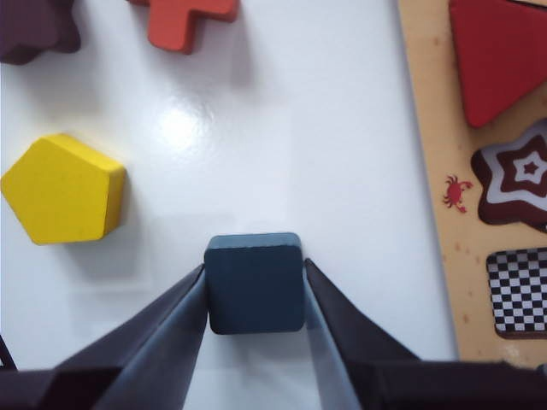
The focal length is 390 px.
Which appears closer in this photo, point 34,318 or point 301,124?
point 301,124

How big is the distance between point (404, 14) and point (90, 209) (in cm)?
10.4

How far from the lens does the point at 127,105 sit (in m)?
0.115

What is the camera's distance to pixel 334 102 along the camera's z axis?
0.373ft

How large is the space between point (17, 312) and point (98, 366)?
0.100m

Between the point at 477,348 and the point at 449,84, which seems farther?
the point at 477,348

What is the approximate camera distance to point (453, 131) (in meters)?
0.113

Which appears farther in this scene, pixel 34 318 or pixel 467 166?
pixel 34 318

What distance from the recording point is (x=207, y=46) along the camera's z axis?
11.0 cm

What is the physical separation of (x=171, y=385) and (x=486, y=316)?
0.103 m

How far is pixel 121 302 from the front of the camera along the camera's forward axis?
134 millimetres

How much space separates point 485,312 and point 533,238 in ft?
0.094

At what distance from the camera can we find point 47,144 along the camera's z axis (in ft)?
0.354

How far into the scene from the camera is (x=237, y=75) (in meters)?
0.112

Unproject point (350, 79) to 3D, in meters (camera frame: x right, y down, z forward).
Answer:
(0.021, -0.036, 0.112)

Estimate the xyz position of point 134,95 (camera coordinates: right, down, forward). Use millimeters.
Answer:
(-42, -32, 114)

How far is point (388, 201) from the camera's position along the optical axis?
0.402 feet
